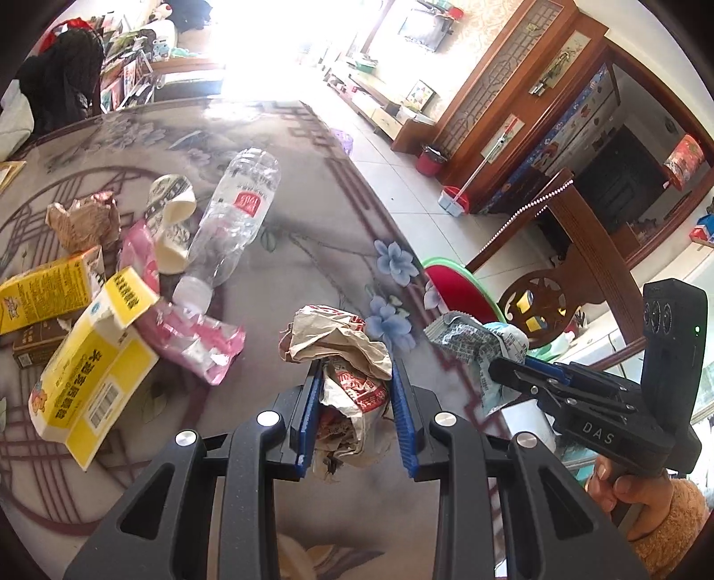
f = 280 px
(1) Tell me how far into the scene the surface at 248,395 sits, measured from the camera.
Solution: 0.188 m
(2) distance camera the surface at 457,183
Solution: 2.108 m
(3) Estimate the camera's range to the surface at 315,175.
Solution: 0.356 m
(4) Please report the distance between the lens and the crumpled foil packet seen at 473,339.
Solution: 0.180 m
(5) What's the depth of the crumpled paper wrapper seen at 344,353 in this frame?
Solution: 0.108 m
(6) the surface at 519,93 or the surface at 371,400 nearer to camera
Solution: the surface at 371,400
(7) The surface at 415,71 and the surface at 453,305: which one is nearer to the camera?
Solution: the surface at 453,305
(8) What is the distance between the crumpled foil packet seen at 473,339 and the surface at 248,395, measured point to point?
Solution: 0.171 m
